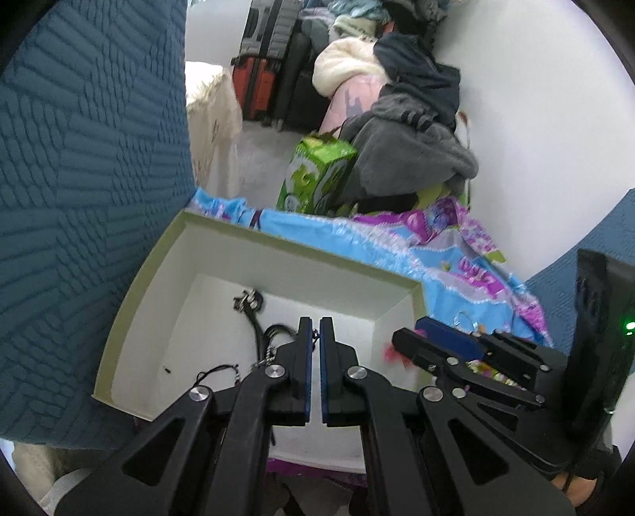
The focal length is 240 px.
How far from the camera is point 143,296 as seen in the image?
161mm

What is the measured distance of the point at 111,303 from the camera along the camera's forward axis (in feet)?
0.486

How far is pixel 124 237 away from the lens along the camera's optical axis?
162 millimetres

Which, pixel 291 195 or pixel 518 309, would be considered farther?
pixel 291 195

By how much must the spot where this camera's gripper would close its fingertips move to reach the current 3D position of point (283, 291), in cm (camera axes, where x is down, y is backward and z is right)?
(-0.1, -14.3, -3.5)

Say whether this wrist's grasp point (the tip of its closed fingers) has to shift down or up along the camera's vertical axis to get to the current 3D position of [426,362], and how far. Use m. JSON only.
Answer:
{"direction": "down", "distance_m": 0.025}

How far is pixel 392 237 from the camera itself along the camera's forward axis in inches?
15.84

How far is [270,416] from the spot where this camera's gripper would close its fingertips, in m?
0.069

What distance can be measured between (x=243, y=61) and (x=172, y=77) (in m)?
1.201

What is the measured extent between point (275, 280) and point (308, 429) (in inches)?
6.48

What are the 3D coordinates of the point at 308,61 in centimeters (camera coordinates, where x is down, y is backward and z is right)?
(-100.5, -91.8, -3.1)

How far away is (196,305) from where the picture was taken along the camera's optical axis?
0.832 ft

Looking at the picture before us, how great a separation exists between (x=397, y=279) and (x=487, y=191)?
2.369 ft

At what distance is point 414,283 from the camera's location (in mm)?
220

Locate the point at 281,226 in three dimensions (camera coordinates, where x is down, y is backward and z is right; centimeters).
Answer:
(-5.2, -35.1, -4.8)

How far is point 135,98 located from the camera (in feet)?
0.399

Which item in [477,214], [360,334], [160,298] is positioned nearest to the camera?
[160,298]

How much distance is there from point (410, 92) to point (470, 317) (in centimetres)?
68.4

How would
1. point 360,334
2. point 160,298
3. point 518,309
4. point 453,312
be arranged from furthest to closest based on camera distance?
point 518,309 > point 453,312 > point 360,334 > point 160,298

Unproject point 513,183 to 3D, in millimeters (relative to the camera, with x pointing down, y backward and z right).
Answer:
(-247, -546, 624)

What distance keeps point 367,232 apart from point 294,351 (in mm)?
325

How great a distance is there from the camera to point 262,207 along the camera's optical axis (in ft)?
3.113

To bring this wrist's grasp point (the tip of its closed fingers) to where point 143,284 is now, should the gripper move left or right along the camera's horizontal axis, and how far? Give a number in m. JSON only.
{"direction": "left", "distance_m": 0.135}

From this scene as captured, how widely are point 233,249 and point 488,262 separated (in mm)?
582

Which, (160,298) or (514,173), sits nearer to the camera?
(160,298)

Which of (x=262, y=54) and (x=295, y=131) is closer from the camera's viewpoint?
(x=262, y=54)

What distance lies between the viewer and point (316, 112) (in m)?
1.135
